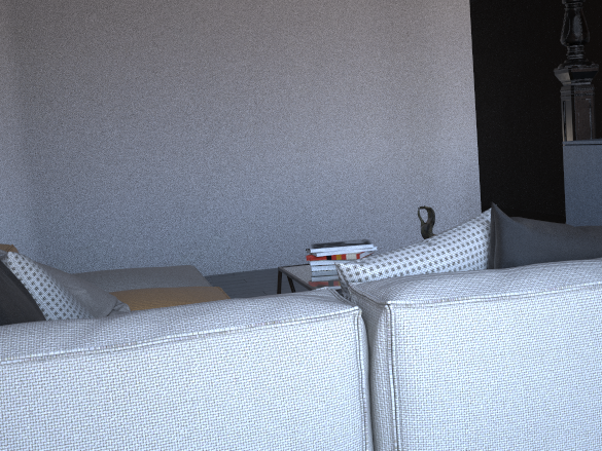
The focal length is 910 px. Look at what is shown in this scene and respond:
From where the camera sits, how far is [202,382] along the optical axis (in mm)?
1615

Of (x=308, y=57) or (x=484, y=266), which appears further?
(x=308, y=57)

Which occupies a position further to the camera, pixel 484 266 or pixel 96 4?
pixel 96 4

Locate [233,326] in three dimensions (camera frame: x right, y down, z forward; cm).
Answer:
(-12, 18, 166)

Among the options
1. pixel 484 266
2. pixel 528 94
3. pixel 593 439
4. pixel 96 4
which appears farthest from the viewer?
pixel 528 94

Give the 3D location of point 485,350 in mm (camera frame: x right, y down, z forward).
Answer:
(354, 241, 1727)

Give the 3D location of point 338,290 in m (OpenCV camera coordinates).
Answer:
(0.14, 0.24, 3.30)

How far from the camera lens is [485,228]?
2.15m

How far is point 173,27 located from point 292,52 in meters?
0.88

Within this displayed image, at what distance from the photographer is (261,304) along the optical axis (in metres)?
1.73

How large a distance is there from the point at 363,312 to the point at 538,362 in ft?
1.18

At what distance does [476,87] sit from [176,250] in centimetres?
537

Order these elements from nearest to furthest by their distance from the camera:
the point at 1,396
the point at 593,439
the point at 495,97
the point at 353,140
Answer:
the point at 1,396 < the point at 593,439 < the point at 353,140 < the point at 495,97

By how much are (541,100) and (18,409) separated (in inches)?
330

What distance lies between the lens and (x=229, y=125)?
680 centimetres

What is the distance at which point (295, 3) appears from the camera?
6839 mm

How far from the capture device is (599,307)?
5.86 feet

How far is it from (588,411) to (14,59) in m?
5.55

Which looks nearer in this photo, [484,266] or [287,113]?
[484,266]

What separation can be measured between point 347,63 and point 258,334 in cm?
551

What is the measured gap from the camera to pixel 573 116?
5280 millimetres

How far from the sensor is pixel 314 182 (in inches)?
274

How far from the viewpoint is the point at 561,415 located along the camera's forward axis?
1.74m
